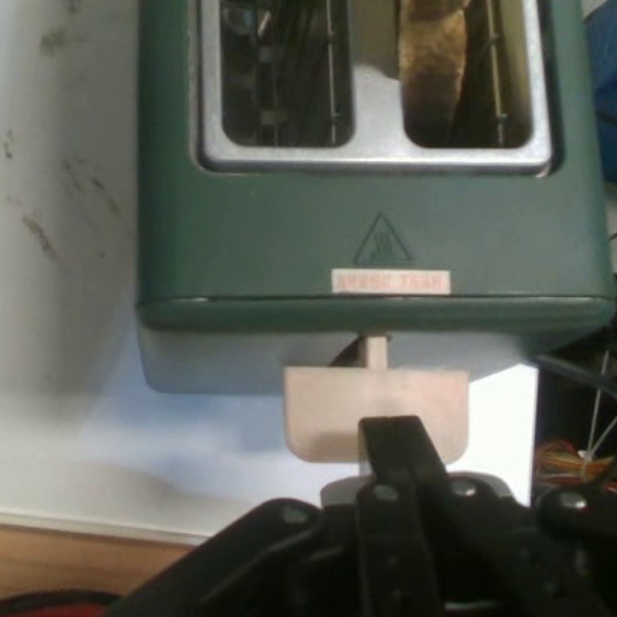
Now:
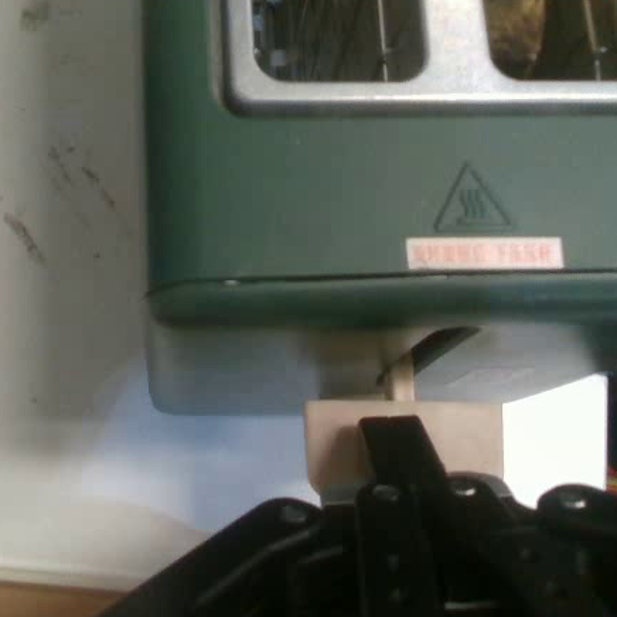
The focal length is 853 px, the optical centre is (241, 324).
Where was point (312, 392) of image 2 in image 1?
[276, 377]
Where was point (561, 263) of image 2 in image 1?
[448, 290]
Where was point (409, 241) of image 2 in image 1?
[334, 271]
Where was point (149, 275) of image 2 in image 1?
[138, 291]
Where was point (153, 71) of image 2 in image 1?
[145, 134]
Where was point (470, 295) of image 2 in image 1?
[380, 312]
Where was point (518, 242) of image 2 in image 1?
[416, 274]
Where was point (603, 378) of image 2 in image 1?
[535, 369]
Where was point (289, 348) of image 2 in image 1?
[248, 347]
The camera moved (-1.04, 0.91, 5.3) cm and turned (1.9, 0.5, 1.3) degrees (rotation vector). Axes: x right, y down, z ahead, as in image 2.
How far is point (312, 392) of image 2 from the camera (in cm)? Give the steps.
In image 1: (276, 377)
Lens distortion: small
Without the rotation = (276, 377) rotated by (-1.9, -0.5, -1.3) degrees = (270, 405)
Shift in x = 270 − 312 = -42 px
Pixels from centre = 270 − 241 = 29 px
Depth = (focal length × move right − pixels from centre × move ahead) ÷ shift = (853 × (-1.04) − 29 × 5.3) ÷ (-42) = (-887.12 − 153.7) ÷ (-42) = -1040.82 ÷ (-42) = 24.8 cm
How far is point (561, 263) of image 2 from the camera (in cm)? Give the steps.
In image 1: (448, 290)
Lens distortion: small
Without the rotation = (448, 290) rotated by (-1.9, -0.5, -1.3) degrees = (439, 314)
Shift in x = 439 − 561 = -122 px
Pixels from centre = 439 − 241 = 198 px
Depth = (focal length × move right − pixels from centre × move ahead) ÷ shift = (853 × (-1.04) − 198 × 5.3) ÷ (-122) = (-887.12 − 1049.4) ÷ (-122) = -1936.52 ÷ (-122) = 15.9 cm
